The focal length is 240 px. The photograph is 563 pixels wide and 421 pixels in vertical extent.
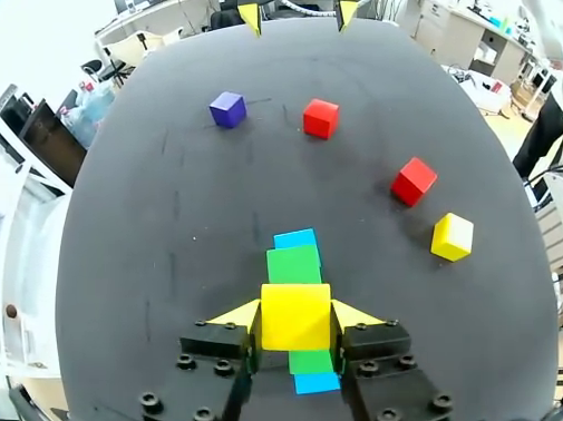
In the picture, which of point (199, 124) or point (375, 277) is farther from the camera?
point (199, 124)

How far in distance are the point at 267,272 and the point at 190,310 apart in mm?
78

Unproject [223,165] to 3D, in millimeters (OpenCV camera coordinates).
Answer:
(-63, -49, 248)

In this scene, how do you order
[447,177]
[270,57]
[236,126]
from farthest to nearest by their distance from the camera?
[270,57] → [236,126] → [447,177]

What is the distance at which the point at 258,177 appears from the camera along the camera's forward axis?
0.236 metres

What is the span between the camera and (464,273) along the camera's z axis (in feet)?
0.565

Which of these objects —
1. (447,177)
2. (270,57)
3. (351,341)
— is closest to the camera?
(351,341)

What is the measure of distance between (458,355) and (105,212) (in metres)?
0.421

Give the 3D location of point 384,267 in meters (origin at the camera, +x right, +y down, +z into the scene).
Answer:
(0.089, 0.050, 0.186)

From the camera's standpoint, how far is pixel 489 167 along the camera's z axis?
8.72 inches

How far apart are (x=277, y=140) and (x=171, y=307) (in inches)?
8.08

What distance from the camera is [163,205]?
0.763 feet

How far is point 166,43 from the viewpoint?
125.6cm

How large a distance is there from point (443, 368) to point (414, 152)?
23.4cm

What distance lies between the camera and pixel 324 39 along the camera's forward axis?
1.233 feet

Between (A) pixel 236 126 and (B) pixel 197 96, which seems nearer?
(A) pixel 236 126

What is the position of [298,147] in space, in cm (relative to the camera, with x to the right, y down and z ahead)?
(1.8, -6.9, 25.0)

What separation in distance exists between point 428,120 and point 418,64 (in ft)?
0.612

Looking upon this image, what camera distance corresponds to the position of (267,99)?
0.293 m

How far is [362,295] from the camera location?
178mm

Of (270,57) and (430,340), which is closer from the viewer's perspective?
(430,340)

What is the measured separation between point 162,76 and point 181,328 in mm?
444

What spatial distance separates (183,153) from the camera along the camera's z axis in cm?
26.3
